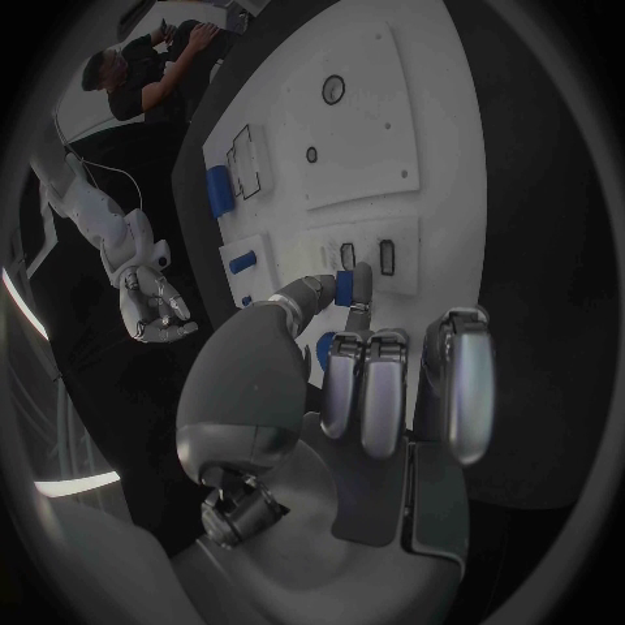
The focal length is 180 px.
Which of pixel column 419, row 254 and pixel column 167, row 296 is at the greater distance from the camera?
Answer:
pixel column 167, row 296
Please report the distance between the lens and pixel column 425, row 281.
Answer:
approximately 0.127 m
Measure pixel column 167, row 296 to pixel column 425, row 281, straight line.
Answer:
approximately 0.332 m
